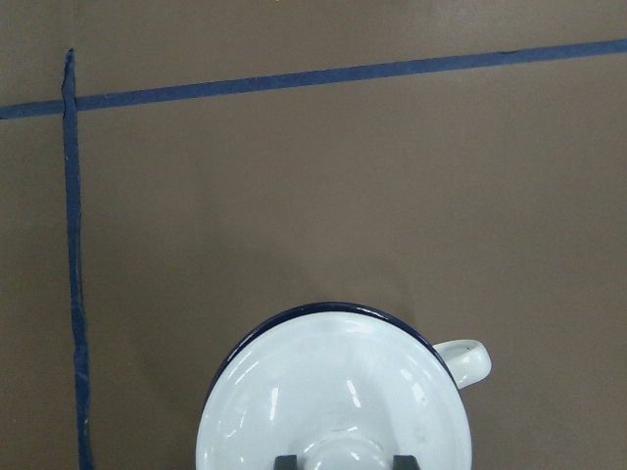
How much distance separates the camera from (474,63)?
1.021ft

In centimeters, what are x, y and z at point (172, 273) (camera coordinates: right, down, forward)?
(-9.2, 2.4, 29.8)

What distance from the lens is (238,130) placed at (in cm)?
30.7

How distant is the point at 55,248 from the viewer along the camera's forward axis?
30.0 cm

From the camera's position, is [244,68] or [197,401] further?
[244,68]

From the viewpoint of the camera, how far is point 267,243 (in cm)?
30.0

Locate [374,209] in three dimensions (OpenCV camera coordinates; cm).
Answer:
(4.1, -1.9, 30.1)

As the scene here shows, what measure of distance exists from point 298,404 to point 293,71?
0.22m

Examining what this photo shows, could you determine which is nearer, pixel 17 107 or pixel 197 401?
pixel 197 401

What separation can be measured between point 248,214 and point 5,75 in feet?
0.64

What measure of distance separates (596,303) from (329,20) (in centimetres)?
26.0

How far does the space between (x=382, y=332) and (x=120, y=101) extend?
0.794 feet

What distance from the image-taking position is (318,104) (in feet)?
1.01

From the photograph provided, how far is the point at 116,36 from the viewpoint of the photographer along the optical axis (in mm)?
315

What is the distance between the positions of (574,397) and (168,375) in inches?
10.22

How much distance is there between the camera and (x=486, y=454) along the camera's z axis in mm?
285

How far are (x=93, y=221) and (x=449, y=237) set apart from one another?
235 millimetres

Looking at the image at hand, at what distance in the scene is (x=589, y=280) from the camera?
29.6 cm

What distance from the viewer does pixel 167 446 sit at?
28.6 centimetres

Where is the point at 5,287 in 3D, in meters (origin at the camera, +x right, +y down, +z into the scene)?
(-0.202, 0.033, 0.297)
